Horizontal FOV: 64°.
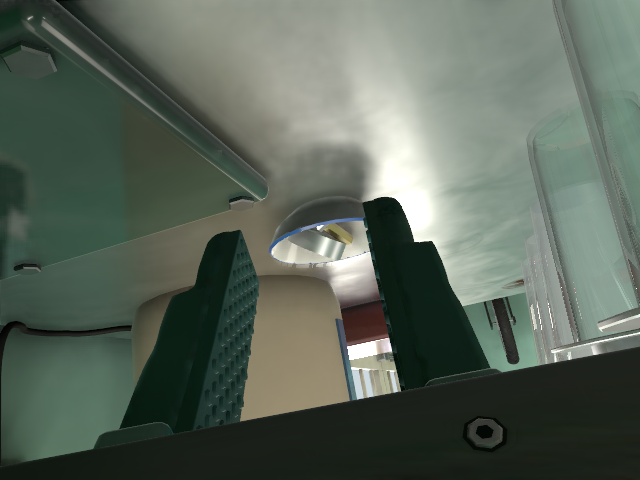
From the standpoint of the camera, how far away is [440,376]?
8.1 centimetres

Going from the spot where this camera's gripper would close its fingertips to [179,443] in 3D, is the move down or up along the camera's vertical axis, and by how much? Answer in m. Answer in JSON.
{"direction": "down", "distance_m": 0.025}

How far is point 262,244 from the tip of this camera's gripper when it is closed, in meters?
0.219

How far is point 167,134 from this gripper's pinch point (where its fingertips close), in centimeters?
7.6

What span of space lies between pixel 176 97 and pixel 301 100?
49 mm

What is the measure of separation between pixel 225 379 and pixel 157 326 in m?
0.355

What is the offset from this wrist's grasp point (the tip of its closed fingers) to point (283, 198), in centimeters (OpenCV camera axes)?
(-1.8, -2.5, 14.5)

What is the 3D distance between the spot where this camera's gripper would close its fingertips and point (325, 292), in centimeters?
33.7

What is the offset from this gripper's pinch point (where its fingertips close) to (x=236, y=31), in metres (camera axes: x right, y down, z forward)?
(-0.024, -0.069, 0.013)

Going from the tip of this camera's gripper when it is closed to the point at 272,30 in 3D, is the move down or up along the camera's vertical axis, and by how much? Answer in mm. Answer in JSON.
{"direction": "up", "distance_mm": 70}

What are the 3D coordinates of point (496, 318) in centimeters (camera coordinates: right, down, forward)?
(107.0, 47.6, 309.5)

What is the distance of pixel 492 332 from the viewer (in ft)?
11.692

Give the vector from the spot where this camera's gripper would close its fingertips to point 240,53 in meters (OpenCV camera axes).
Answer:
(-0.024, -0.065, 0.023)

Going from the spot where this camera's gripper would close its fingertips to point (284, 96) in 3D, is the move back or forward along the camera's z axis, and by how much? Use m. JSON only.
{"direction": "forward", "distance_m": 0.051}

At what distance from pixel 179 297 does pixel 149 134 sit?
89 millimetres

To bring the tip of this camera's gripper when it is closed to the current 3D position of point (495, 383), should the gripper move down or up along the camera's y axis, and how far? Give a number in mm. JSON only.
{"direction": "down", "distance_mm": 16}

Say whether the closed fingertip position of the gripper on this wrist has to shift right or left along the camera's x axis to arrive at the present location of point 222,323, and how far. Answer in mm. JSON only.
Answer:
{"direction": "left", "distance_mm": 18}

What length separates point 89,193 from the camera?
0.730ft

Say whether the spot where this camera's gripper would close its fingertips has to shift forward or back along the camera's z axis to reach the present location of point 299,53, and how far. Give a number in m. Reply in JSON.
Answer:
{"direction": "forward", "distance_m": 0.028}

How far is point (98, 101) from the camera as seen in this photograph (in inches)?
6.49
